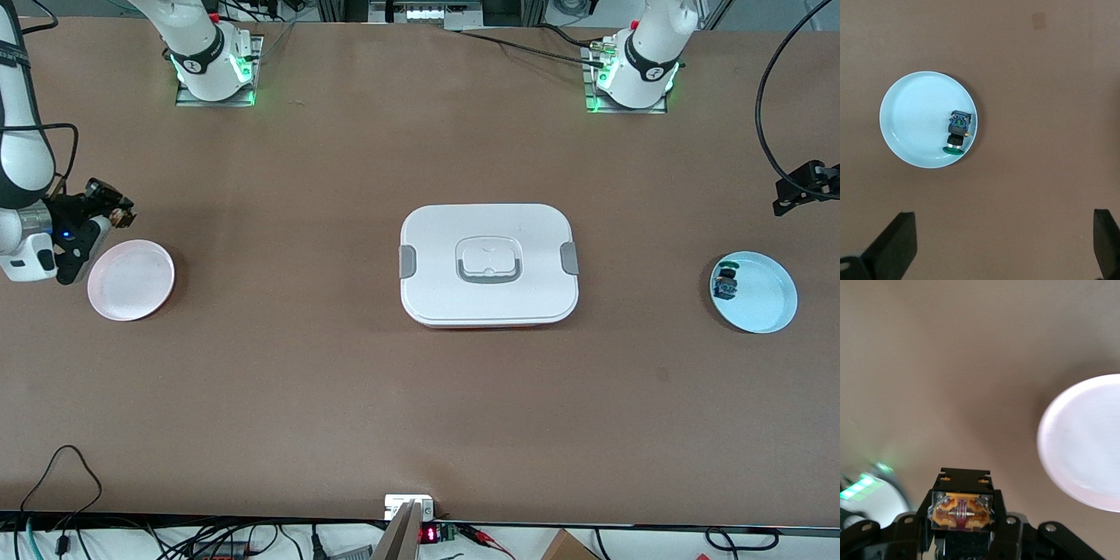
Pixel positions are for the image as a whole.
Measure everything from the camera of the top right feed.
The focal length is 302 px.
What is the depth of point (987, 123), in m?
0.58
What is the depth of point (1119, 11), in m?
0.55
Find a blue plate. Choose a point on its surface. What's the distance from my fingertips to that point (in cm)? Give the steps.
Where the fingertips would meet: at (1006, 215), depth ≈ 16.4 cm
Blue plate: at (911, 122), depth ≈ 57.6 cm
Ahead = object depth - fingertip depth = 57.6 - 16.4 = 41.2 cm
Right of the fingertips ≈ -21.0 cm
Down from the fingertips ≈ -2.3 cm
Distance = sqrt(ahead^2 + right^2 + down^2) = sqrt(41.2^2 + (-21.0)^2 + (-2.3)^2) = 46.3 cm
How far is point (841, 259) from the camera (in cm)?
10.5
